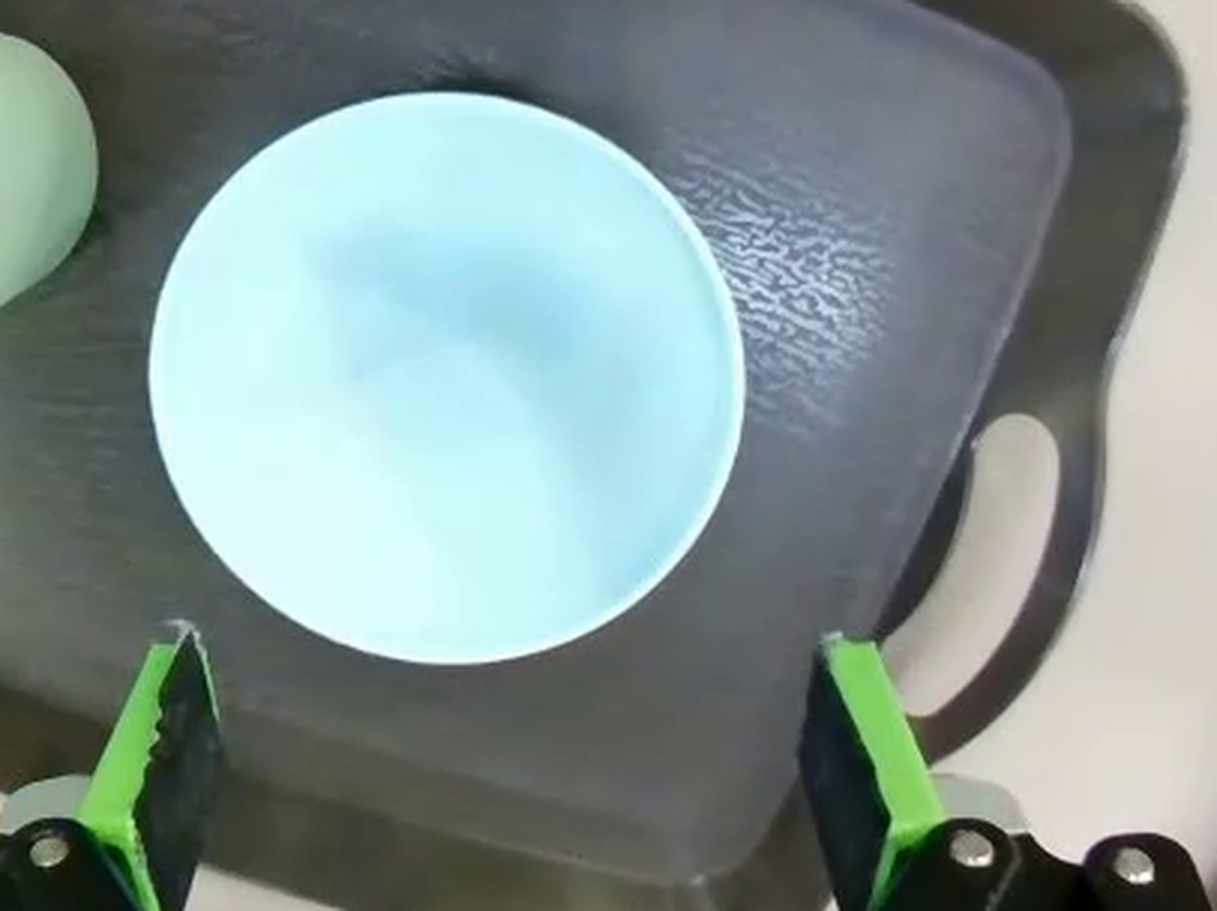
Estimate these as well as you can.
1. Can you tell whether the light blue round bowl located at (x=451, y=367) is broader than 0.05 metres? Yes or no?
Yes.
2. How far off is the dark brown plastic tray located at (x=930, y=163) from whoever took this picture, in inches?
9.5 inches.
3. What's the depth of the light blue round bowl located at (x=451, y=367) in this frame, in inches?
8.4 inches.
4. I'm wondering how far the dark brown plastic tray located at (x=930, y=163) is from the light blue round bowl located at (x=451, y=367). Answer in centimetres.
12.6 centimetres.
